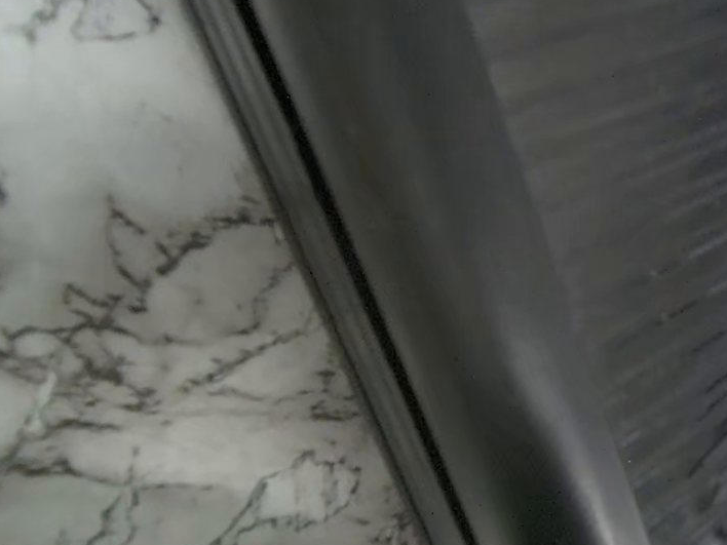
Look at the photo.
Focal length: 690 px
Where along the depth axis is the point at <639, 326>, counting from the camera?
7.0 cm
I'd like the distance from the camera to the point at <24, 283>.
11.5 cm
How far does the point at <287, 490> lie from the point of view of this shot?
12.0 cm
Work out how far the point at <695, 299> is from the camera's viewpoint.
7.3 cm
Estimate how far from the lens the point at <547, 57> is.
7.1 cm
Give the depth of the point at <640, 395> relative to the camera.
6.9 cm
